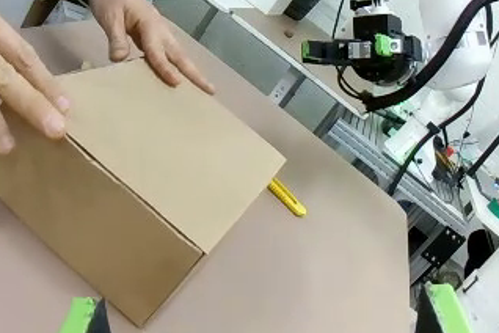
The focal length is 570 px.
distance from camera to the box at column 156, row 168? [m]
About 0.41 meters
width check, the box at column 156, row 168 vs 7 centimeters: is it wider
Yep
